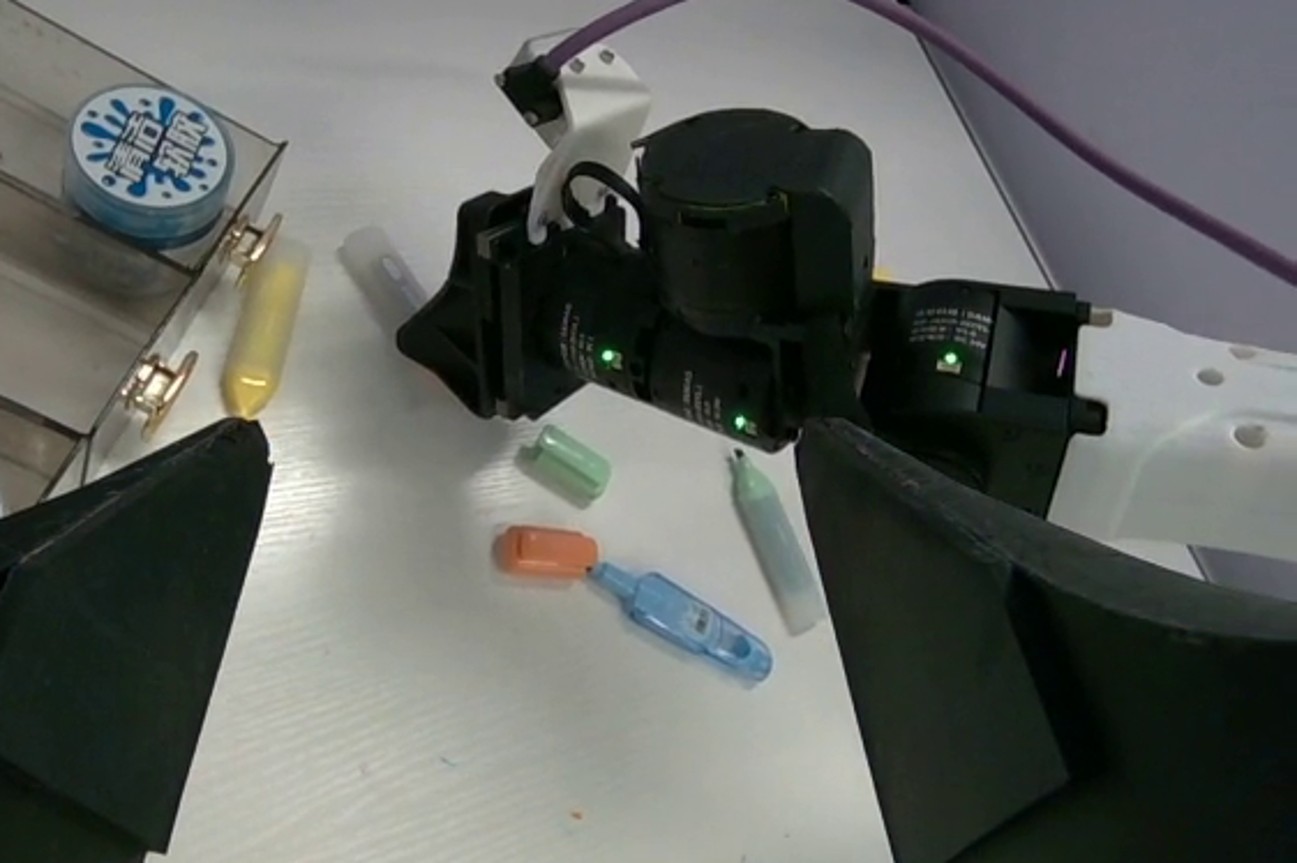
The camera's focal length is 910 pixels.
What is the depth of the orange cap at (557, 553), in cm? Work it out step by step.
Physical span ≈ 5.0 cm
Opposite edges: (494, 547), (598, 557)
Span in the image = √((598 − 494)² + (557 − 547)²) = 104 px
Depth = focal length × physical span / span in the image = 910 × 5.0 / 104 = 43.8 cm
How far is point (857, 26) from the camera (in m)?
0.82
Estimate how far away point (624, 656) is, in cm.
43.9
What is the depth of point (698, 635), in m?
0.45
